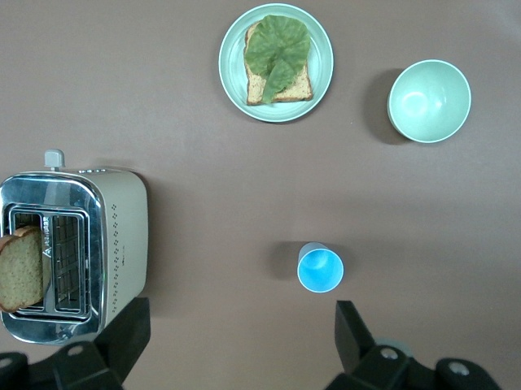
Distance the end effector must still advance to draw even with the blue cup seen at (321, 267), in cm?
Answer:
41.8
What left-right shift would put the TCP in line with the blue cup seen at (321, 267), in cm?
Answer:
right 11.8
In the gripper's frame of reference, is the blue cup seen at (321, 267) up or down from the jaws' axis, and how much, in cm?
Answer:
down 10.4
